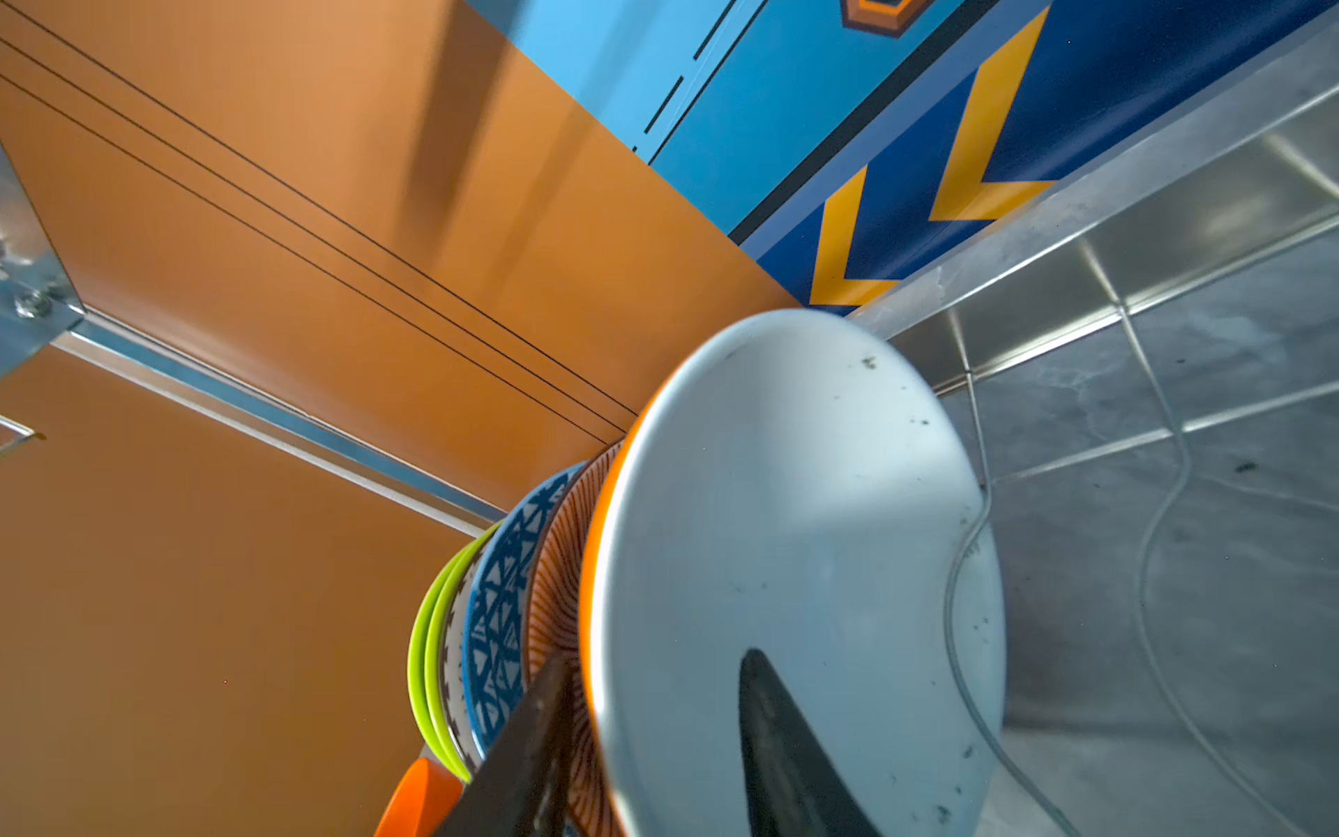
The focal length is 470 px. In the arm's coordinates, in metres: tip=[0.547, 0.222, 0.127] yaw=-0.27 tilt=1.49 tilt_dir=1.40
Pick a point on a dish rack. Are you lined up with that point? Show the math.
Dish rack: at (1118, 338)
Spot straight below the gripper: (841, 760)
Error right in the image: about 0.116 m
Error up in the image: about 0.095 m
Image right, in the arm's axes = (cos(yaw), sin(yaw)) = (cos(-0.27), sin(-0.27)) = (0.964, -0.267)
Image up, in the arm's axes = (-sin(yaw), cos(yaw)) = (0.267, 0.964)
Move = error right * image right + error up * image up = 0.116 * (0.964, -0.267) + 0.095 * (0.267, 0.964) = (0.137, 0.061) m
Target = tip + move = (0.547, 0.222) + (0.137, 0.061) = (0.684, 0.283) m
Distance to move = sqrt(0.137^2 + 0.061^2) = 0.150 m
Lined up (within 0.02 m)? 0.150 >= 0.02, so no
